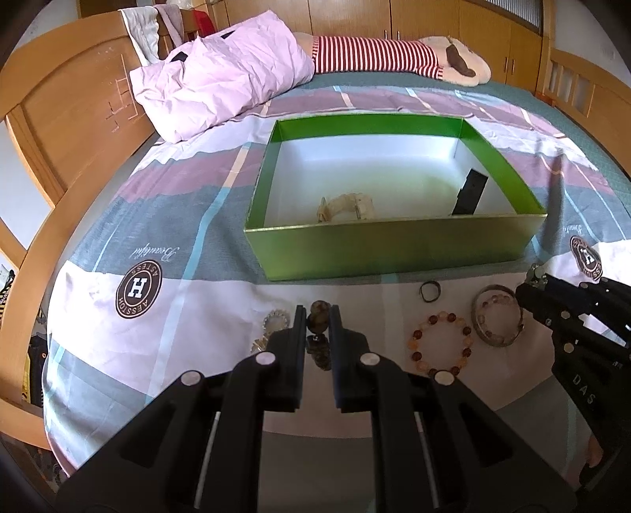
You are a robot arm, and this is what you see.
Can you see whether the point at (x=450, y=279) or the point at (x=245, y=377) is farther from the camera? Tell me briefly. The farther one is the point at (x=450, y=279).
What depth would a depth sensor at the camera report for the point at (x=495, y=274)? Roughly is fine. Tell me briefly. Roughly 20 cm from the viewpoint.
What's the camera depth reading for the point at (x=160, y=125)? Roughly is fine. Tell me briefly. Its depth is about 43 cm.
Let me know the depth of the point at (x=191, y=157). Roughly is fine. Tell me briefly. The depth is 41 cm.
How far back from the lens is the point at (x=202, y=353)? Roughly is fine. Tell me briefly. 18 cm, roughly.
